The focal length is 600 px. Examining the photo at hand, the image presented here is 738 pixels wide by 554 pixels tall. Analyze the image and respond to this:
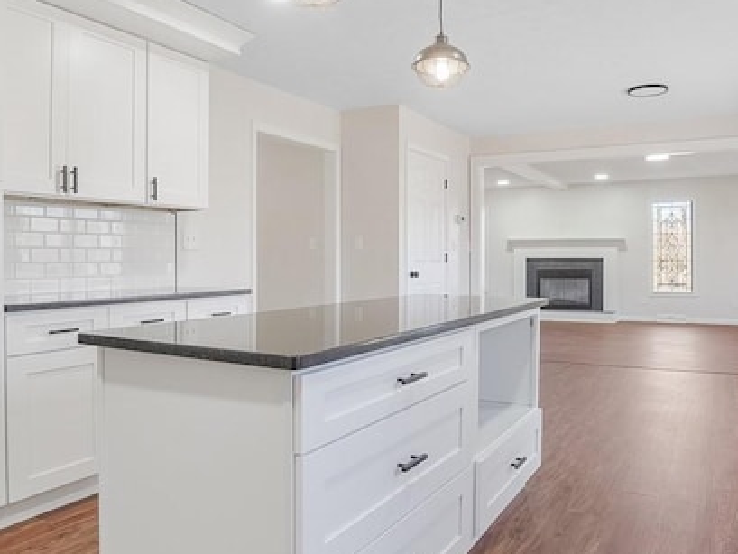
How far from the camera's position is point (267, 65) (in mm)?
4147

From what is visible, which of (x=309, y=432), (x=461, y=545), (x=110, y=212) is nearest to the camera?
(x=309, y=432)

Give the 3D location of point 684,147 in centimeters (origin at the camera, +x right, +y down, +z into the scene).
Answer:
(293, -121, 530)

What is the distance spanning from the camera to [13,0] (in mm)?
2688

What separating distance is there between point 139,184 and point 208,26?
3.13 ft

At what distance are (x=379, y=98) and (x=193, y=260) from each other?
6.74ft

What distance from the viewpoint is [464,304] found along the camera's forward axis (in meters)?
2.39

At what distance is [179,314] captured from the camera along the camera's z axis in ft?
10.7

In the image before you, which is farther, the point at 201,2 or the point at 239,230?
the point at 239,230

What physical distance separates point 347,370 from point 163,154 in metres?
2.46

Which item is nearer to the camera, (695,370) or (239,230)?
(239,230)

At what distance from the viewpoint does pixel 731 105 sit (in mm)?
4789

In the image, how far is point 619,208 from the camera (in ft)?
32.4

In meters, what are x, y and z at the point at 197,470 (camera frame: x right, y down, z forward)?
(-0.39, 0.44, 1.43)

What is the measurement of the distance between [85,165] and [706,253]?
9.26 metres

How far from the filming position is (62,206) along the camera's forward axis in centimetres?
329

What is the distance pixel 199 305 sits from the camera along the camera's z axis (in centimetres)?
336

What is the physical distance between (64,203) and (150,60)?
2.94 feet

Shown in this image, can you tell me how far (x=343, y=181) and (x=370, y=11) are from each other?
2319 millimetres

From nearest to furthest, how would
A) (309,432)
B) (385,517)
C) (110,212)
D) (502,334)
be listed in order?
(309,432) < (385,517) < (502,334) < (110,212)

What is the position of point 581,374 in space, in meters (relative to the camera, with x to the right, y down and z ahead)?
(2.01, 0.91, 5.51)

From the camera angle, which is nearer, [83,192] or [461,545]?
[461,545]

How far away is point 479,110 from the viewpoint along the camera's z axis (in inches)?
206
